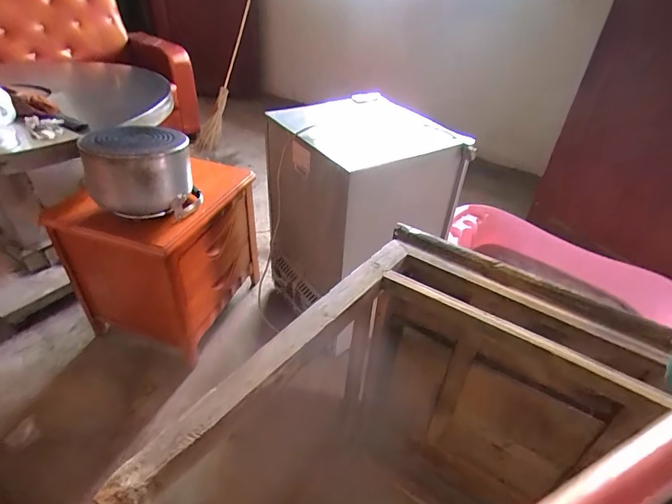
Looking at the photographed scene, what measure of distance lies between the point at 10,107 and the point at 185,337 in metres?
0.773

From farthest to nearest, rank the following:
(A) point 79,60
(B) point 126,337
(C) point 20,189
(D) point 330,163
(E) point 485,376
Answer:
(A) point 79,60, (B) point 126,337, (C) point 20,189, (D) point 330,163, (E) point 485,376

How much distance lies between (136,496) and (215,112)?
8.063 feet

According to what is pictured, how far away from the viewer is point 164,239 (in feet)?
3.496

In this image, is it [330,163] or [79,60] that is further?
[79,60]

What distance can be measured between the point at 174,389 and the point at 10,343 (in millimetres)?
568

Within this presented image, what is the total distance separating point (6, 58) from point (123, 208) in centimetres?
175.5

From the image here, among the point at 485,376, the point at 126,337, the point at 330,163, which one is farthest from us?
the point at 126,337

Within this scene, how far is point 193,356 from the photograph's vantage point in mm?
1212

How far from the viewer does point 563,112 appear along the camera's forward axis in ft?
5.796

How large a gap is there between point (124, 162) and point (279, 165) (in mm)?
444

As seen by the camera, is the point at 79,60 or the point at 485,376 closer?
the point at 485,376

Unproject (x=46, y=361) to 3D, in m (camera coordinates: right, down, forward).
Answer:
(-0.925, 0.351, 1.287)

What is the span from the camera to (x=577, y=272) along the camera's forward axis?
5.307 ft

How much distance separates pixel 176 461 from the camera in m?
0.429

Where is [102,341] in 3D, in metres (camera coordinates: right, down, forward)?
(-0.784, 0.301, 1.351)

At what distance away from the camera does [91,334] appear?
4.413 feet

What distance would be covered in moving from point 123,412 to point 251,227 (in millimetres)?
691

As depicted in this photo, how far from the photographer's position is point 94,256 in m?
1.172

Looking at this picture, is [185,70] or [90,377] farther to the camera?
[185,70]

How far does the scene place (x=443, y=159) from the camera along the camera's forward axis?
41.71 inches

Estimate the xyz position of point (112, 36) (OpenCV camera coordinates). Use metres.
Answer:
(-1.263, -1.218, 2.273)

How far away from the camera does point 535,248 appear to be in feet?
5.462
